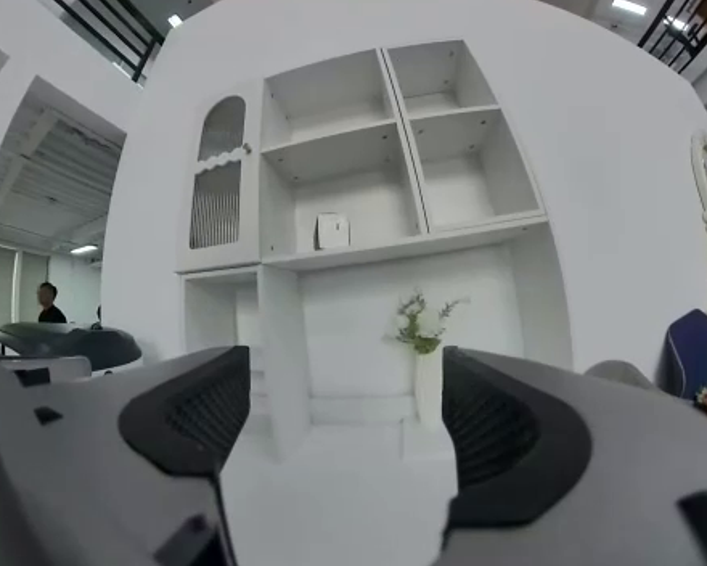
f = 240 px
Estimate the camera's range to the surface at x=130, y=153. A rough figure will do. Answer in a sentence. The depth is 102 centimetres.
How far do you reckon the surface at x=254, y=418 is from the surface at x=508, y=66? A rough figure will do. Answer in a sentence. It's about 169 centimetres.
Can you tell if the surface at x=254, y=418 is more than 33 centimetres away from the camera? yep
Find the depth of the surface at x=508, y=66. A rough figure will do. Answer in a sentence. The surface at x=508, y=66 sits about 67 centimetres away.
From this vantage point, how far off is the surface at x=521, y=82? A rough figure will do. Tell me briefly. Approximately 67 centimetres.
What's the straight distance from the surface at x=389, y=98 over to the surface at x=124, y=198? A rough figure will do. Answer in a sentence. They're about 148 centimetres apart.
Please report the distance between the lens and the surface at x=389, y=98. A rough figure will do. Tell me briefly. 54 centimetres or so.
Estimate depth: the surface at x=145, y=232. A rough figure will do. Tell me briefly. About 93 centimetres from the camera.
